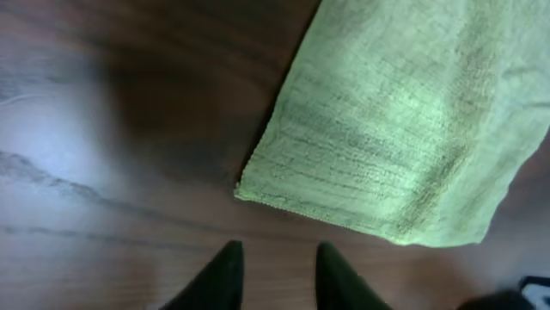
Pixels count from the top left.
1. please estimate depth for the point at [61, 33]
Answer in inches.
Somewhere near 3.8in.
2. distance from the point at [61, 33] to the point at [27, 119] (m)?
roughly 0.034m
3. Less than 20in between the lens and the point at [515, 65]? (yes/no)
Yes
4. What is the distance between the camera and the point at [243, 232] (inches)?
6.5in from the camera.
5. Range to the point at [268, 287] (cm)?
I'd say 19.3cm.
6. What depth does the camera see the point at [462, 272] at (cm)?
The point at [462, 272] sits about 33.3cm away.
